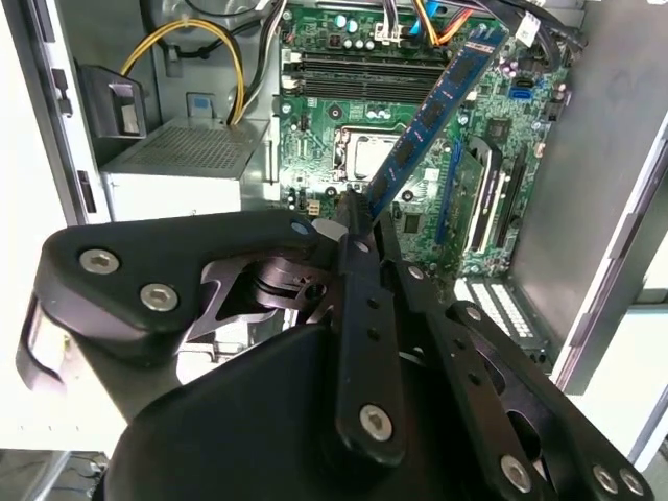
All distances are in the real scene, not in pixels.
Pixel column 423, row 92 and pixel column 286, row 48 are twelve centimetres apart.
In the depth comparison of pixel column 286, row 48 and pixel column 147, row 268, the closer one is pixel column 147, row 268.
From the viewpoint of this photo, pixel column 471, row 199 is thirty-three centimetres away.
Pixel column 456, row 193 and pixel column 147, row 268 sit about thirty-three centimetres from each other.
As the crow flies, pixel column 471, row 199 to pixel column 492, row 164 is three centimetres.
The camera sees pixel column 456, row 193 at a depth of thirty-seven centimetres.
